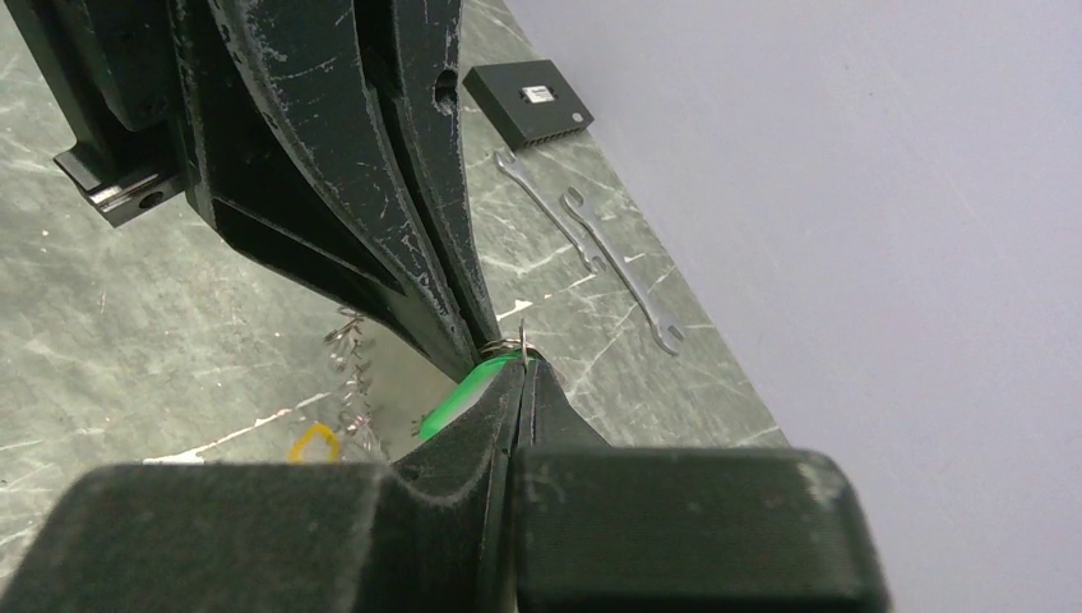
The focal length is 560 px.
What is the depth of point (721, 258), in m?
0.694
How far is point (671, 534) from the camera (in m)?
0.031
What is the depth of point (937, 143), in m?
0.529
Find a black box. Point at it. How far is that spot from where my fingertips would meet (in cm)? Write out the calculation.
Where the fingertips would meet: at (529, 373), depth ≈ 14.9 cm
Black box: at (531, 105), depth ≈ 64.2 cm
Forward = object depth - fingertip depth = 64.2 - 14.9 = 49.3 cm
Right of the fingertips ≈ -1.7 cm
Down from the fingertips ≈ -24.9 cm
Distance = √(forward² + right² + down²) = √(49.3² + (-1.7)² + (-24.9)²) = 55.3 cm
